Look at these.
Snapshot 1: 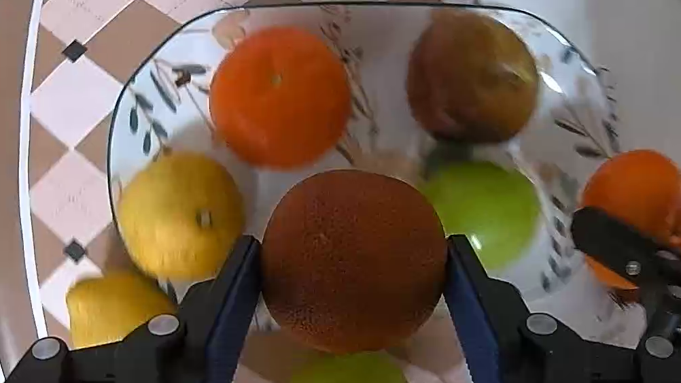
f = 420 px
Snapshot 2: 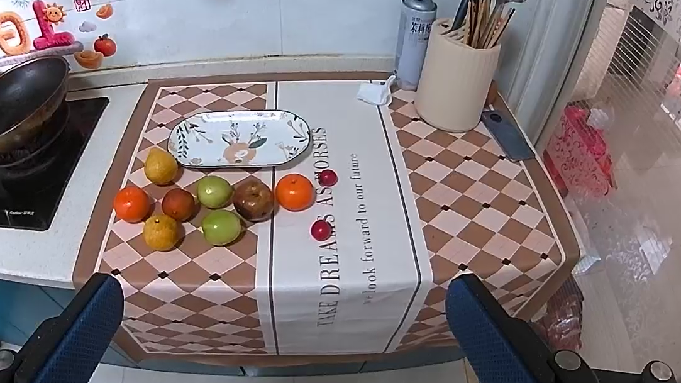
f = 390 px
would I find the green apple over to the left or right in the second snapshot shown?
left
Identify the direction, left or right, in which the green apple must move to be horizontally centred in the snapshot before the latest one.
left
